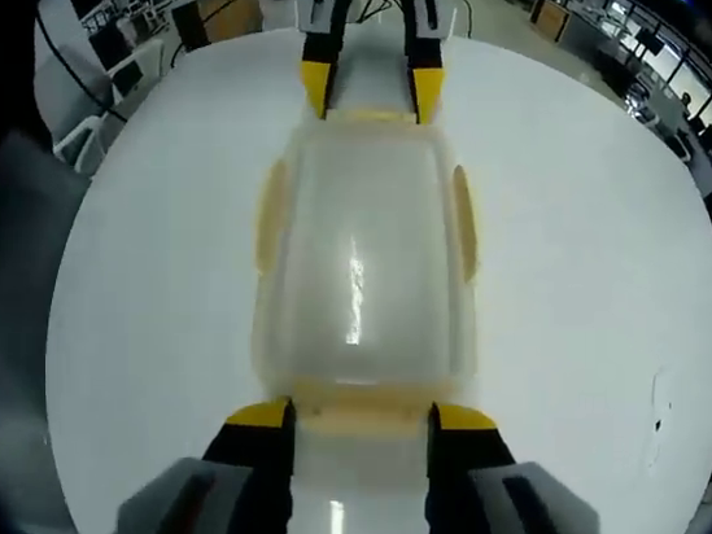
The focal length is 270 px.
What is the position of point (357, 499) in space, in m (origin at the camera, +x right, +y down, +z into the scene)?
(0.000, 0.122, 0.105)

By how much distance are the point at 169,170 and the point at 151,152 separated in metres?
0.050

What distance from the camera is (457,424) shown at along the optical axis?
8.0 centimetres

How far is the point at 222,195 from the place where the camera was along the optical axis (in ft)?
0.543

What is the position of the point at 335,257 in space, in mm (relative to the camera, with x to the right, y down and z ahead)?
(-11, -5, 150)

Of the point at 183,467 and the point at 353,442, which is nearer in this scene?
the point at 183,467

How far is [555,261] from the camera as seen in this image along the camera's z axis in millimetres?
150

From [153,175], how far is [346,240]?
181 mm

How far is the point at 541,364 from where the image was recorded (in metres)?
0.128

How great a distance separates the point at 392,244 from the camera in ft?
0.500

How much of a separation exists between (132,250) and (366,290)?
173 mm

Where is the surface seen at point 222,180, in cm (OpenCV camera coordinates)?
(-9.5, -6.1, 17.0)

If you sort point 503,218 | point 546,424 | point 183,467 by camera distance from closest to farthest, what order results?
point 183,467 < point 546,424 < point 503,218

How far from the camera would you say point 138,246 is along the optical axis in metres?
0.153

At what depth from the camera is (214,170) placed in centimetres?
17.4

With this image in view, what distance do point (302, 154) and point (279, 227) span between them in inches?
2.31

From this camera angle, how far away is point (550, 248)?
6.06 inches

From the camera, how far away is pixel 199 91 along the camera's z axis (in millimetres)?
218

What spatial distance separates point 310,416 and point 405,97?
0.807ft

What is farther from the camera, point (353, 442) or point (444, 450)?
point (353, 442)

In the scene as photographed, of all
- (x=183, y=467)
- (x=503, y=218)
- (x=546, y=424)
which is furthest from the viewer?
(x=503, y=218)

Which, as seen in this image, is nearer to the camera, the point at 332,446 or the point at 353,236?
the point at 332,446

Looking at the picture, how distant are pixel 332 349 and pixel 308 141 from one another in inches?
5.61
